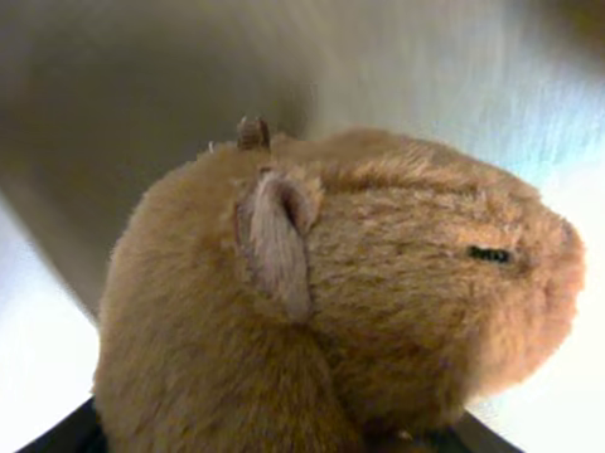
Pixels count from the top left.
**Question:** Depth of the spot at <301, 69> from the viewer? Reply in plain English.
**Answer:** Depth: 0.143 m.

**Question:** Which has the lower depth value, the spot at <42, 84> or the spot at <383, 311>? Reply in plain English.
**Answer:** The closer one is the spot at <383, 311>.

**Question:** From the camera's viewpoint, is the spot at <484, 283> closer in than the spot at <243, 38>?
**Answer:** Yep.

